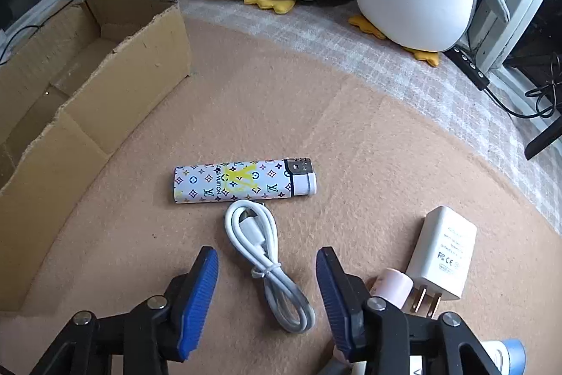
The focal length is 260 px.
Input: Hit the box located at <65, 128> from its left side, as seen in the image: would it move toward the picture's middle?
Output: yes
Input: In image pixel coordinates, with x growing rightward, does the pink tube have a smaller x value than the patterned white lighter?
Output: no
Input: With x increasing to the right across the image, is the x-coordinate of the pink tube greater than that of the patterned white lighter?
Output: yes
